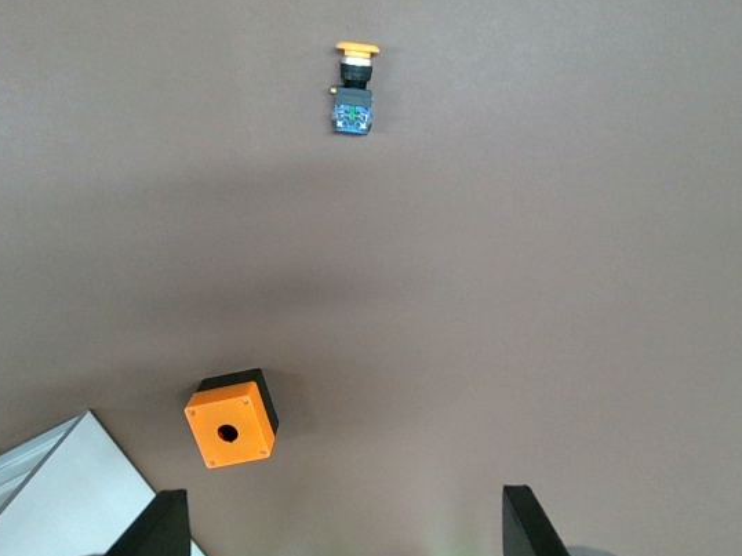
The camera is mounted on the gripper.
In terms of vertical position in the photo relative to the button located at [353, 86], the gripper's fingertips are further down.
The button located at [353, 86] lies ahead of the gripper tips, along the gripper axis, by 0.35 meters.
